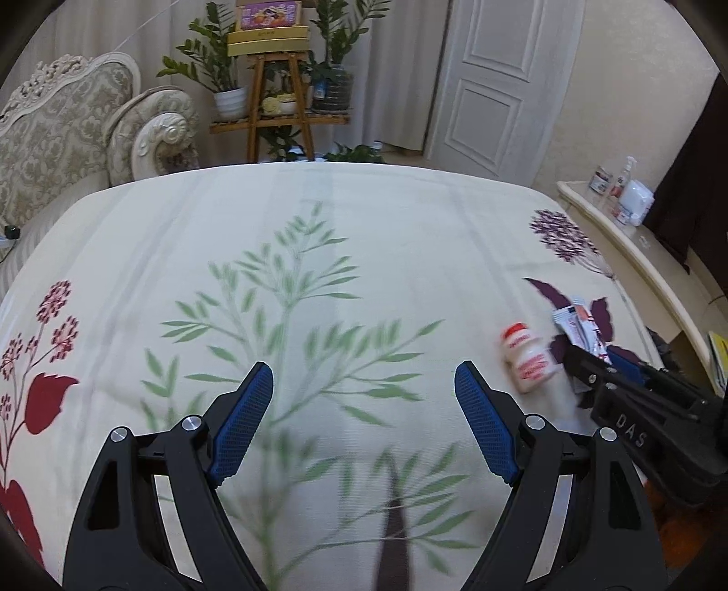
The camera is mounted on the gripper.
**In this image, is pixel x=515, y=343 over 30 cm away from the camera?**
no

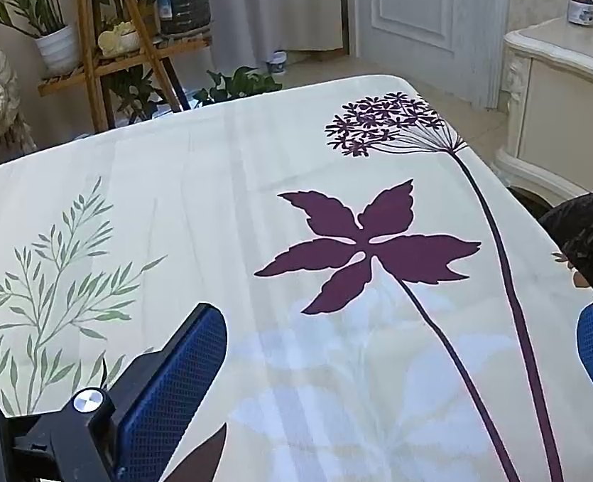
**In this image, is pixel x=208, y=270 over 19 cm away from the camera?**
yes

